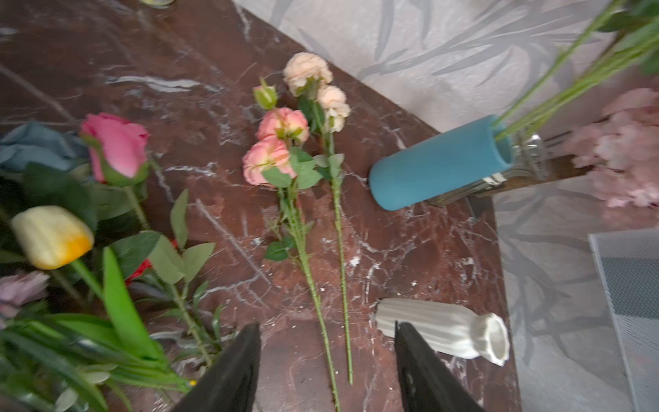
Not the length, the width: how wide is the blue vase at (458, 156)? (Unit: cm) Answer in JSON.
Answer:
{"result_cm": 8.3}
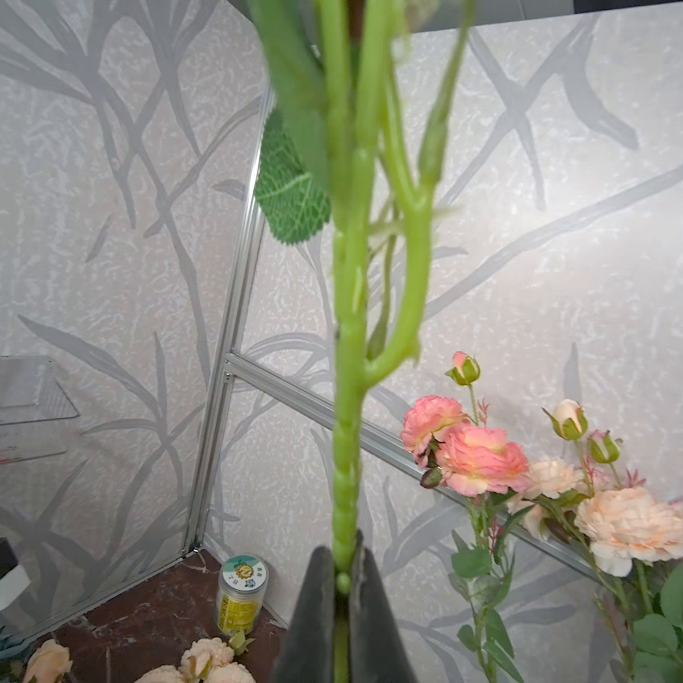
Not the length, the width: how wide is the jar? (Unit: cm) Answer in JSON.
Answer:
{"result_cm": 7.6}
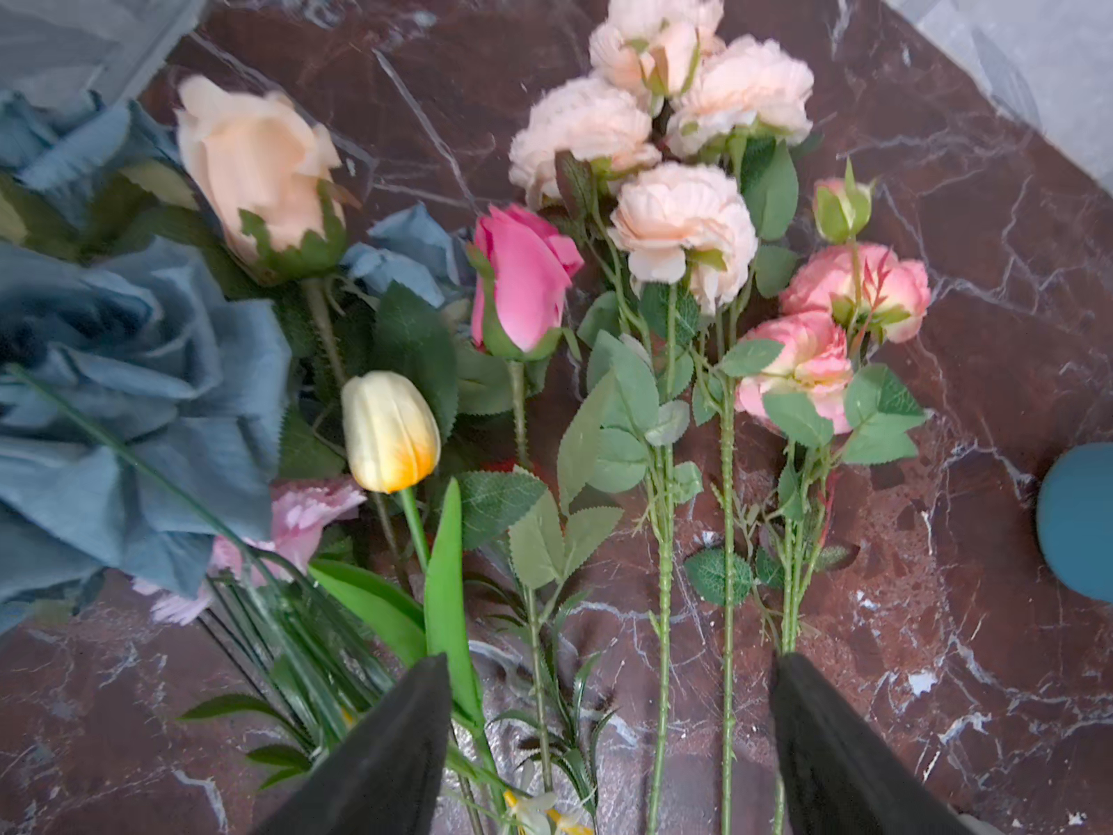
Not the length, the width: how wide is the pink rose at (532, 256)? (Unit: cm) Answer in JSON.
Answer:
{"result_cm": 3.6}
